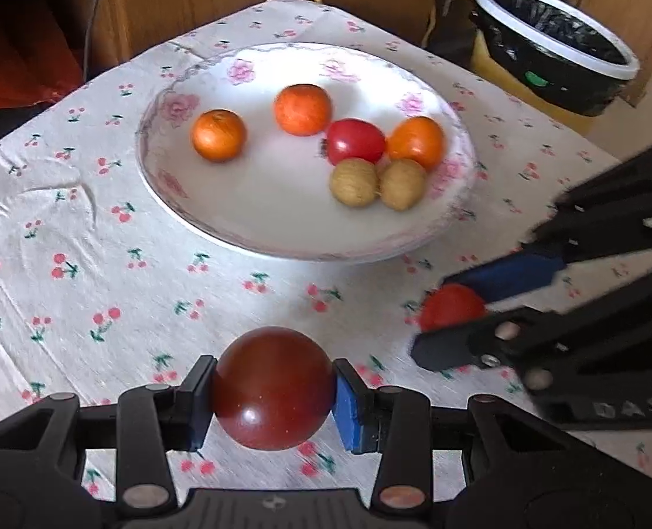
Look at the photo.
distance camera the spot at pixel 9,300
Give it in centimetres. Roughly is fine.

17

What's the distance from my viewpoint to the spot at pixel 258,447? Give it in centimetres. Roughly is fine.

13

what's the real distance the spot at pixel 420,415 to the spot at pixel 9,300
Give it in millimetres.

197

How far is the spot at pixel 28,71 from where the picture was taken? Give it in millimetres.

331

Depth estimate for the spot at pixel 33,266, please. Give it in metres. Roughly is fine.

0.19

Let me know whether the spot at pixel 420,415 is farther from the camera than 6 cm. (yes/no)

Yes.

